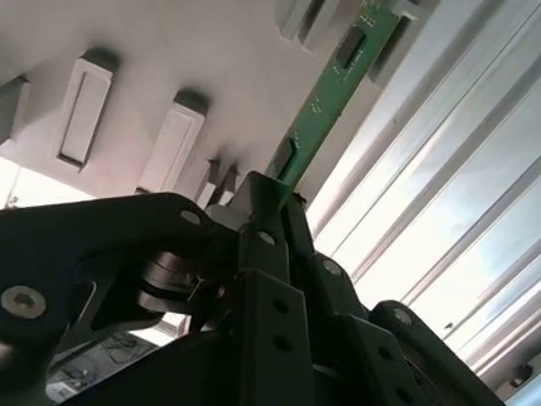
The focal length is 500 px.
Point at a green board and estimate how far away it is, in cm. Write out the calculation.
Pixel: (361, 46)
Opposite edges: (280, 179), (384, 8)
Apparent size = sqrt((384 - 280)^2 + (179 - 8)^2) = 200 px
True size ≈ 6.0 cm
Depth = focal length * true size / apparent size = 500 * 6.0 / 200 = 15.0 cm
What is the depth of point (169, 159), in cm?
25.6
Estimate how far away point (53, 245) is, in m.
0.087
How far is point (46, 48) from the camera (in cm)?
23.7
